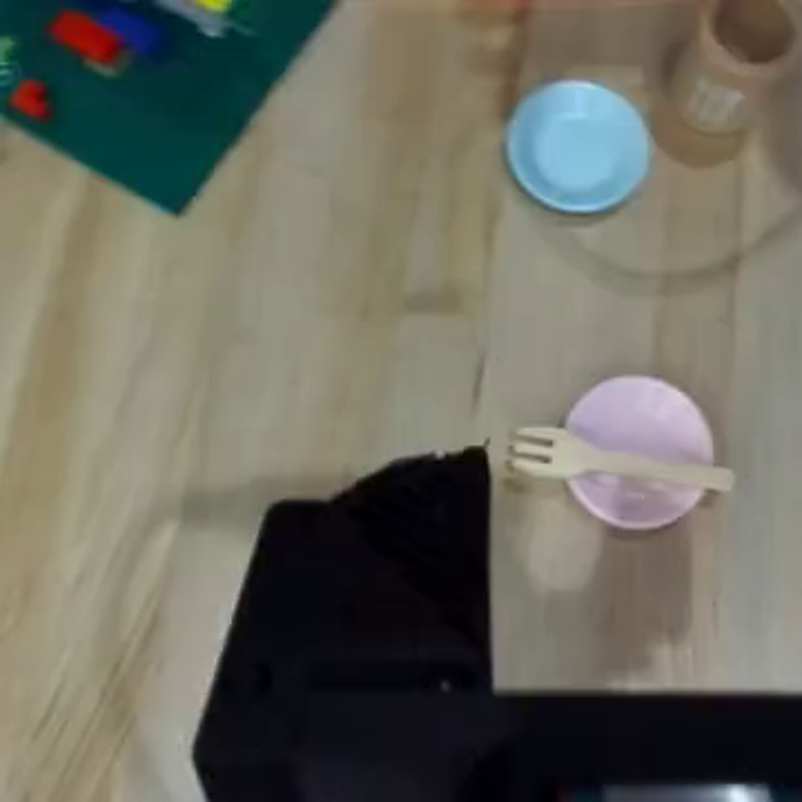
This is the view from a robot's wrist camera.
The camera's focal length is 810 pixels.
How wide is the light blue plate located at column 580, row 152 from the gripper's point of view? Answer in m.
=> Something like 0.080 metres.
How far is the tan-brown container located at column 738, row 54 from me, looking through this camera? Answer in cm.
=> Depth: 45.0 centimetres.
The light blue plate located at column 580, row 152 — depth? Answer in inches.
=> It's about 18.0 inches away.
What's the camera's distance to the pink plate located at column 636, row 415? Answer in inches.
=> About 16.7 inches.
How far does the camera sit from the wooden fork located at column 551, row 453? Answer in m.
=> I'd estimate 0.408 metres.
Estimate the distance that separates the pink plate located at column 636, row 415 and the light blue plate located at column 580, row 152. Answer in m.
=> It's about 0.153 metres.
